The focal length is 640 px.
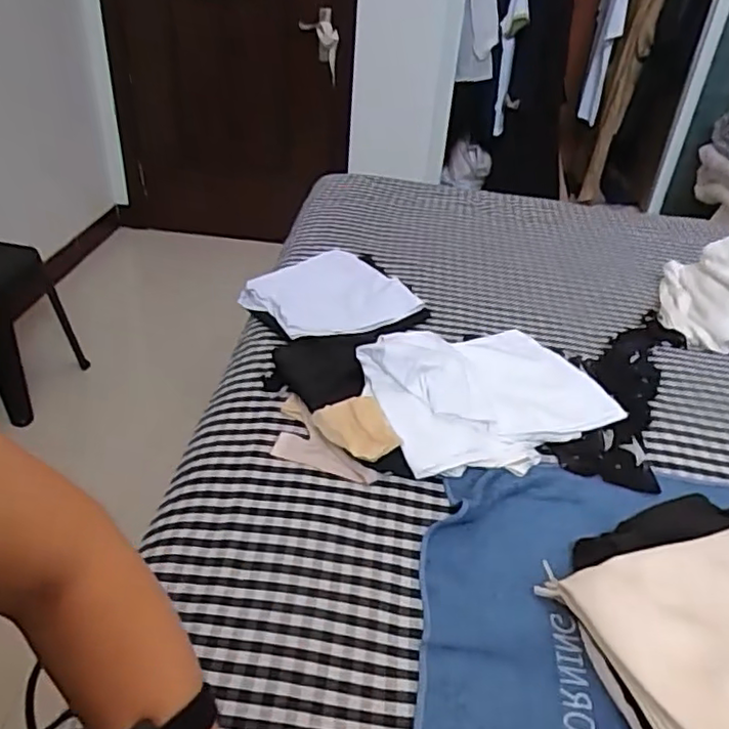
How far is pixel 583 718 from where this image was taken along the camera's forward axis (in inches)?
24.04

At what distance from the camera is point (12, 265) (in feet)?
5.989

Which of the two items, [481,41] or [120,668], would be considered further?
[481,41]

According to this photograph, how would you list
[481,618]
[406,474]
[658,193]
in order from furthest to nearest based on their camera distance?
[658,193], [406,474], [481,618]

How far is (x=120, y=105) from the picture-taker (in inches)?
101.13

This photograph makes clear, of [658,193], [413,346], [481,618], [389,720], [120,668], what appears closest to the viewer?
[120,668]

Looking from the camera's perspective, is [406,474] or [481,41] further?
[481,41]

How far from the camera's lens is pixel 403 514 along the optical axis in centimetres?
79.4

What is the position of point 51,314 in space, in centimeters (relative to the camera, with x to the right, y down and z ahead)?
(-99.0, -15.7, 204.0)

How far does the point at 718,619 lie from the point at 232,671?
0.467m

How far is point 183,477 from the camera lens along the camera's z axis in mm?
836

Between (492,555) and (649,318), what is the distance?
0.707 metres

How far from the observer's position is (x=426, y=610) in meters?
0.690

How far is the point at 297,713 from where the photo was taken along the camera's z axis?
0.581 meters

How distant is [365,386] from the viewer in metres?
0.925

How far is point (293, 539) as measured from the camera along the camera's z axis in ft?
2.437

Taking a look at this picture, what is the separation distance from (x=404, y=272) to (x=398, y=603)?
2.854 ft

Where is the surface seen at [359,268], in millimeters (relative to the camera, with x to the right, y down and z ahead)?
(-9, -184, 1236)

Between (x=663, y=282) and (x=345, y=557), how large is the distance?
100.5 centimetres

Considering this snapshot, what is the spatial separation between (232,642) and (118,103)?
247.4 cm

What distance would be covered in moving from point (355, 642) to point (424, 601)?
90 millimetres

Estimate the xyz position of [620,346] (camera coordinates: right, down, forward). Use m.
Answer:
(0.452, -0.032, 1.135)

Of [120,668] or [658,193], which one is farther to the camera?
[658,193]
